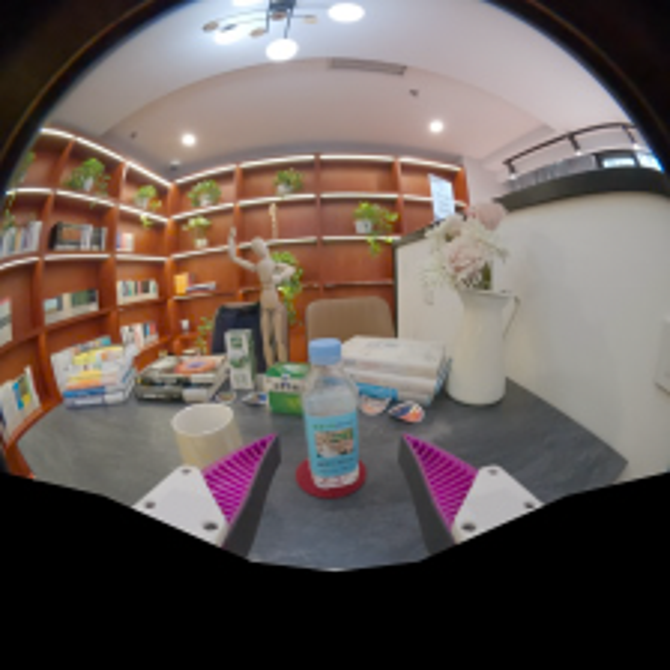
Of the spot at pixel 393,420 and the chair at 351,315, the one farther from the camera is the chair at 351,315.
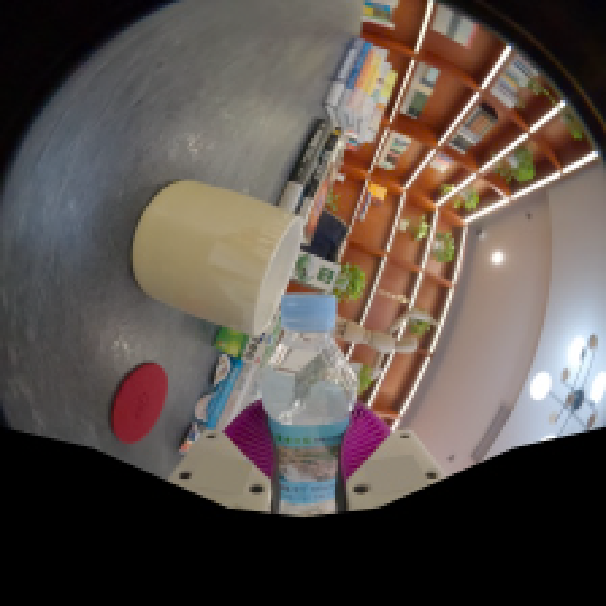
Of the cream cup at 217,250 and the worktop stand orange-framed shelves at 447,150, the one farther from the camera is the worktop stand orange-framed shelves.
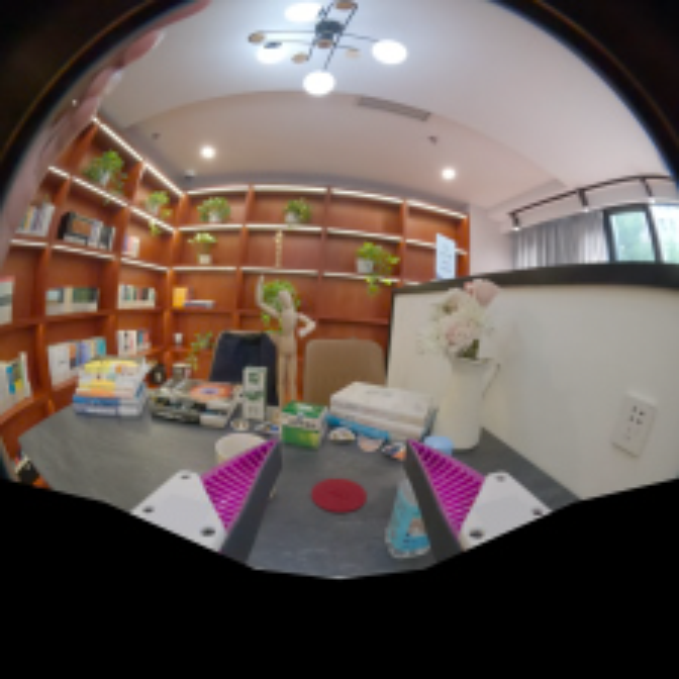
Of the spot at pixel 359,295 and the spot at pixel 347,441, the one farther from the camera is the spot at pixel 359,295.
